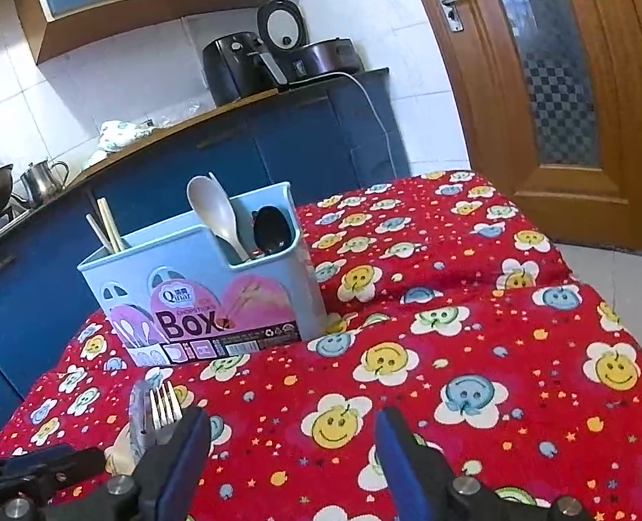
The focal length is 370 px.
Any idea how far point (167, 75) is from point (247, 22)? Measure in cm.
52.5 centimetres
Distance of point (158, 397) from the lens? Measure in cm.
25.5 centimetres
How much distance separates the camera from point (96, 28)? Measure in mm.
924 millimetres
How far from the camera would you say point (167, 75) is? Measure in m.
1.262 metres
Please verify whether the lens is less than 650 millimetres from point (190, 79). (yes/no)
no
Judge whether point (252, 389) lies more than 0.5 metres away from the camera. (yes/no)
no
